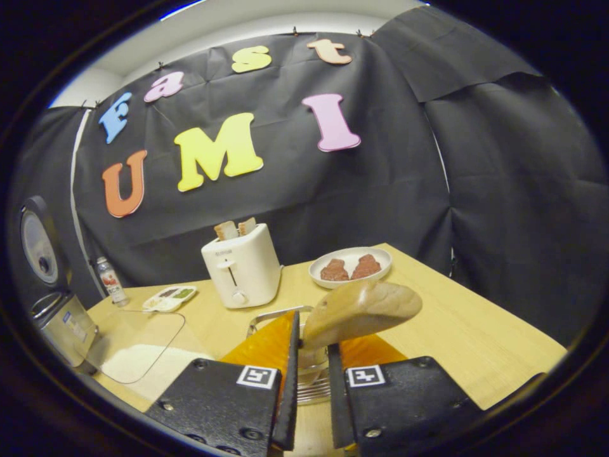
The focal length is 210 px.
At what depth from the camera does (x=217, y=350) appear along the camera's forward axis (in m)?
0.266

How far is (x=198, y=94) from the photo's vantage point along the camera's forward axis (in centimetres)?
64.6

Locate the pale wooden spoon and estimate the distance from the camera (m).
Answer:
(361, 309), 0.073 m

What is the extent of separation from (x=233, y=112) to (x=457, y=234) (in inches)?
44.75

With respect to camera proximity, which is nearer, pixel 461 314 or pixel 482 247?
pixel 461 314

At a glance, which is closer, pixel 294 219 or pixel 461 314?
pixel 461 314

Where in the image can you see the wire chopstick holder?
(272, 315)

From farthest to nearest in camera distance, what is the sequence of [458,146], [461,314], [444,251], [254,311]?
[444,251]
[458,146]
[254,311]
[461,314]

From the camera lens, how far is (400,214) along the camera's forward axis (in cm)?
73.7

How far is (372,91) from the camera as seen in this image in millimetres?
665

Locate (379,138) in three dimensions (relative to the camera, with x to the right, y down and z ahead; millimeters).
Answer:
(292, -404, 695)

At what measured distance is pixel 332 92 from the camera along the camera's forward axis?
666 mm

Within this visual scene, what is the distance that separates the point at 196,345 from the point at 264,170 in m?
0.645

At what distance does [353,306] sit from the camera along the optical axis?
0.076 metres

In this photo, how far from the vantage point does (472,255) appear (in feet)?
2.157

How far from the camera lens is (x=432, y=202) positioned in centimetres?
73.2

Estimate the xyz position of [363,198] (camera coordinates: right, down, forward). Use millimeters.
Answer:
(217, -127, 725)

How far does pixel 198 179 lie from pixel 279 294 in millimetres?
580

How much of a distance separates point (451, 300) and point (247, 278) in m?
0.397
